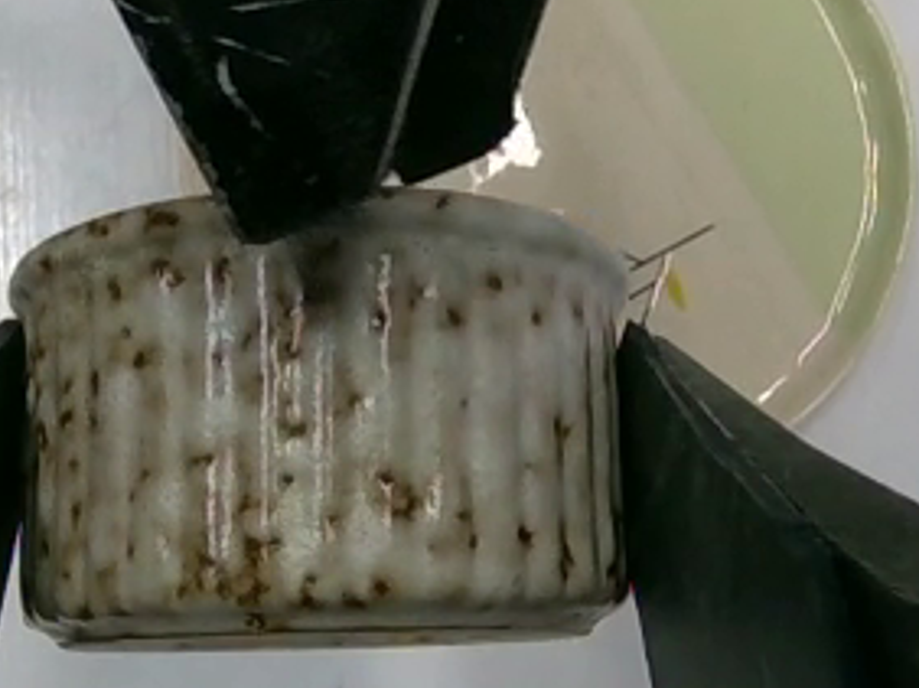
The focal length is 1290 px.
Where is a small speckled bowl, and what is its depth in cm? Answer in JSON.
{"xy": [337, 435], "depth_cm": 11.3}
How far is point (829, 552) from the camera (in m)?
0.083
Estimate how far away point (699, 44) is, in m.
0.382
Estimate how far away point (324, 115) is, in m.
0.094
